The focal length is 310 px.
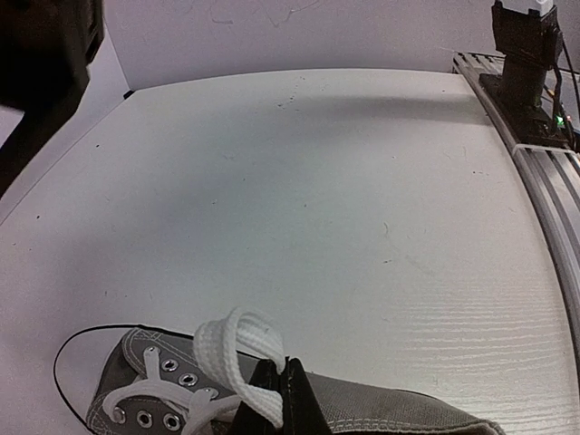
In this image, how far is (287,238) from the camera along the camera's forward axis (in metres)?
0.251

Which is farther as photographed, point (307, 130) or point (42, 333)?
point (307, 130)

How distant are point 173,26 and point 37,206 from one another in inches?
18.13

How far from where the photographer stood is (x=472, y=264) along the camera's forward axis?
202 mm

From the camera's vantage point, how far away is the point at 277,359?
8.9cm

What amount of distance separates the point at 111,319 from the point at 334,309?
0.582ft

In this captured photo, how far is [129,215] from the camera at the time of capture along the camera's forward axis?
0.309 m

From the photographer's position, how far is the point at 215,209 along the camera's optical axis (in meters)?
0.291

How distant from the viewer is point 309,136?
0.358 meters

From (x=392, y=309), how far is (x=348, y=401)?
0.096 metres

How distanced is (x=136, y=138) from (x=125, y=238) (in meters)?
0.231

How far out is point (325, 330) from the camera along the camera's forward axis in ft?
0.622

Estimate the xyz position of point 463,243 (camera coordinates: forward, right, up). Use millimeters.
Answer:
(216, 144, -25)

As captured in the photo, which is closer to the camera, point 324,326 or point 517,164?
point 324,326

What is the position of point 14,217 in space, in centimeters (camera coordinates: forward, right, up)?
(36.1, -42.5, -1.0)

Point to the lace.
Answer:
[238,349]

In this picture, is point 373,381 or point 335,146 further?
point 335,146

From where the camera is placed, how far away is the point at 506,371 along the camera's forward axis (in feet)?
0.462
